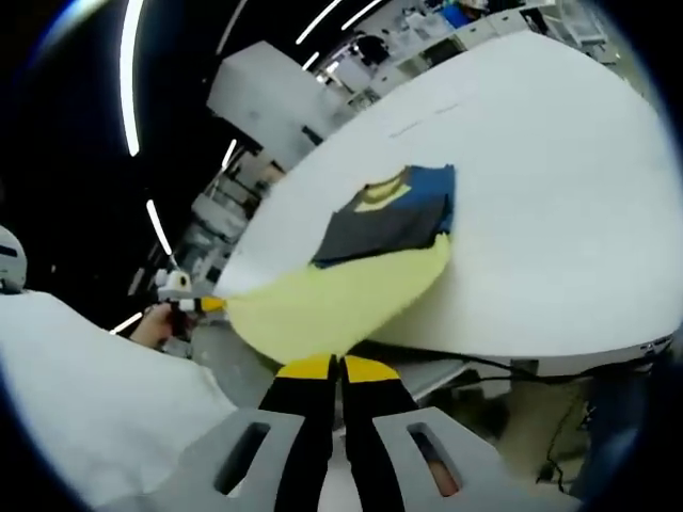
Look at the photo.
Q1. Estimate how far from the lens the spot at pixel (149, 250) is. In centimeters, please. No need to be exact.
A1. 455

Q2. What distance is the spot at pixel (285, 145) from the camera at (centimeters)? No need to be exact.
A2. 313

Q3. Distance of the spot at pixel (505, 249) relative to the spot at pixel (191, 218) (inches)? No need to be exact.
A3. 242

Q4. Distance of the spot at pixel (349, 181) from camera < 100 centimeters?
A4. yep

